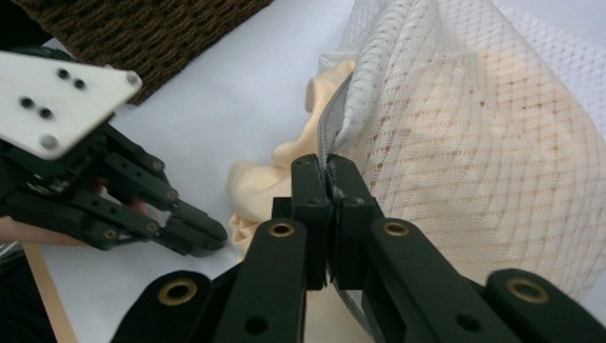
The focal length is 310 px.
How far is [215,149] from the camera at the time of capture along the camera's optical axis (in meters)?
0.272

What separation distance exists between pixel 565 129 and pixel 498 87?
0.143 ft

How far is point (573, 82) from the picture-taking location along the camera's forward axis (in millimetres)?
208

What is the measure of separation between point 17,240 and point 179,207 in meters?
0.100

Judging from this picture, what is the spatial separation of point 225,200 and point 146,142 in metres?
0.115

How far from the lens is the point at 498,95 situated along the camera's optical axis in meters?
0.194

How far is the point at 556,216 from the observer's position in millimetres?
162

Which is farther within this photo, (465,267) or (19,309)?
(19,309)

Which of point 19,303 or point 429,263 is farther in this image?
point 19,303

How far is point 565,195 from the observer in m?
0.165

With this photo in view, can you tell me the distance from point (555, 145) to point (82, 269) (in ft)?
1.125

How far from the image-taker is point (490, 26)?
212mm

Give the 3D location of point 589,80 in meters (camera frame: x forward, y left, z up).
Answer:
(0.206, -0.193, 0.061)

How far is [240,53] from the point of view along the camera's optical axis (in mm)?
326

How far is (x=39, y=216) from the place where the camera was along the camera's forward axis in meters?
0.162

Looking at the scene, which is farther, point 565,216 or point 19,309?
point 19,309

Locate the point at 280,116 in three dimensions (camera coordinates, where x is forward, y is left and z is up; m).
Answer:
(0.271, 0.018, 0.049)
